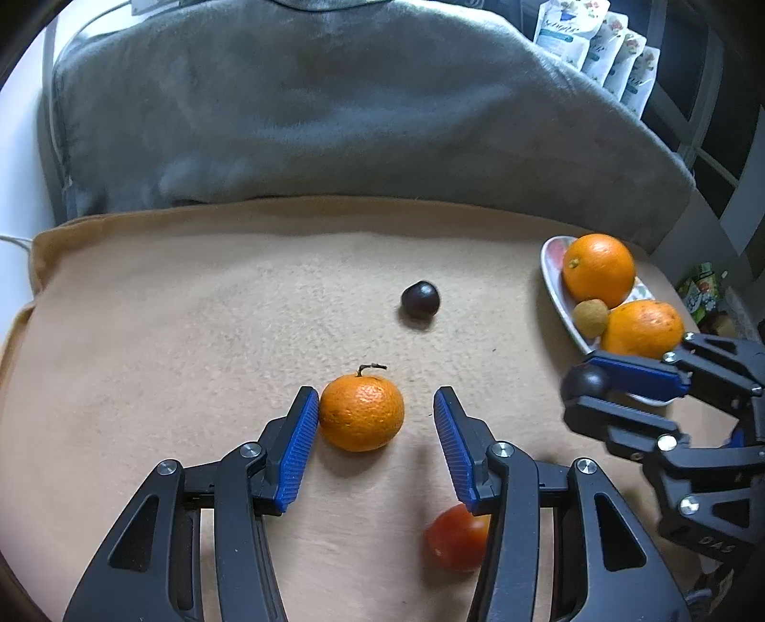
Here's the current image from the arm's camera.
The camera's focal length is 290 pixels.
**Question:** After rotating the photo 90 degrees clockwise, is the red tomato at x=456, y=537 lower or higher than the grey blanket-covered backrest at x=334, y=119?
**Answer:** lower

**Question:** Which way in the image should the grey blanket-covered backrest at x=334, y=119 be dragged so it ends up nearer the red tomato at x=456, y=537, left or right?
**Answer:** right

